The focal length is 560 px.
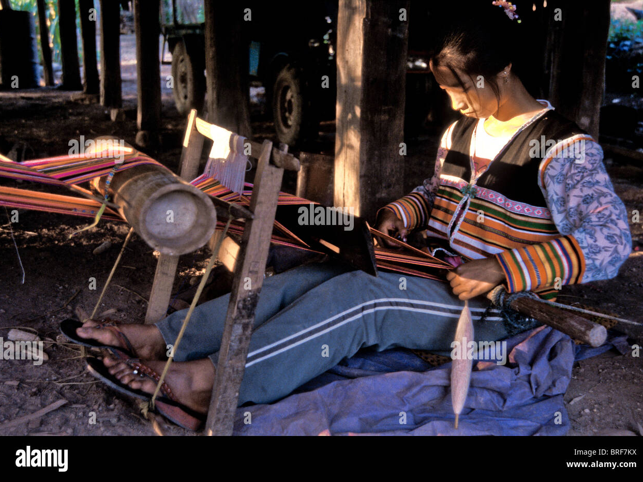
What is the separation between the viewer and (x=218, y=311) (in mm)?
2048

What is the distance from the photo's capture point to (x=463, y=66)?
1.92 meters

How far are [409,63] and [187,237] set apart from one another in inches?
219

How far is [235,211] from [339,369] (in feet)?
2.92

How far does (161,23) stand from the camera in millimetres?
8989

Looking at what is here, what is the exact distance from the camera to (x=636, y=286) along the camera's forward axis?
321 centimetres

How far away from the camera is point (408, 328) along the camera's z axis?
2.13m

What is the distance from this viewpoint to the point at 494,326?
85.8 inches

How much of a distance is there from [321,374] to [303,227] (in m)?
0.59

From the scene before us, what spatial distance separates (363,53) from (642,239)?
2.80 m

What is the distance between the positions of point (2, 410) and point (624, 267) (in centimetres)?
338

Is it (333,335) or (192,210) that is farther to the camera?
(333,335)

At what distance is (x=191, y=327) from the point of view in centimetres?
202

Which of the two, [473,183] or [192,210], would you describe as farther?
[473,183]

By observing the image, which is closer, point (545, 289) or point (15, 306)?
point (545, 289)

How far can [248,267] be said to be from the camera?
1.65 meters

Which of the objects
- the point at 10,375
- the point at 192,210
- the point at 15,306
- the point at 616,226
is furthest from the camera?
the point at 15,306

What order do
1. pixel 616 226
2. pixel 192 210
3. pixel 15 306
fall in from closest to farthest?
1. pixel 192 210
2. pixel 616 226
3. pixel 15 306

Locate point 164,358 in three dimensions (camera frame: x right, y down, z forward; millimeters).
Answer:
(-567, 424, 2024)

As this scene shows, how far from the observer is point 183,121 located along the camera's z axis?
8352mm

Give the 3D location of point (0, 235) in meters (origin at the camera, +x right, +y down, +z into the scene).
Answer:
(-2.00, -0.03, 3.51)

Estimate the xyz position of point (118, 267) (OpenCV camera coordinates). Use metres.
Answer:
(-1.15, 0.15, 3.18)

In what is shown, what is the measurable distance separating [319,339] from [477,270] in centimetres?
60
